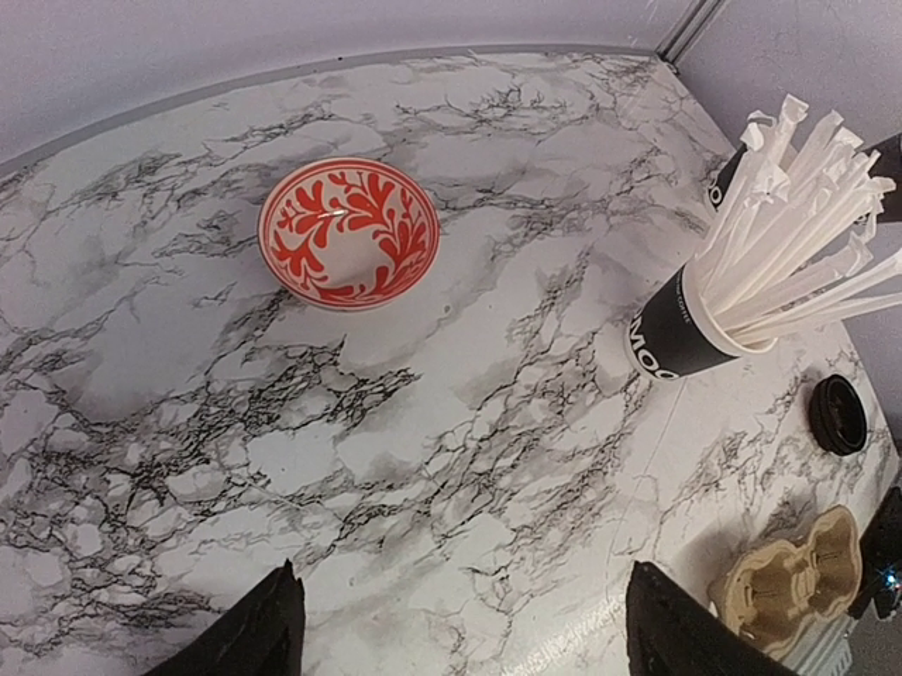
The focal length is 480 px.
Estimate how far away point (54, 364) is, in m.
0.254
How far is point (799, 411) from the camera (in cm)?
41.8
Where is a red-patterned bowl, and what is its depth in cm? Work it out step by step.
Position in the image: (346, 228)
Edge pixels: (258, 233), (439, 233)
Span in the image = 439 - 258 = 181 px
Physical span ~ 11.5 cm
Depth = focal length * physical span / span in the image = 480 * 11.5 / 181 = 30.5 cm
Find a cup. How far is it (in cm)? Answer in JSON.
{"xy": [674, 338], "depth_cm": 31.5}
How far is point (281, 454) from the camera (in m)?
0.282
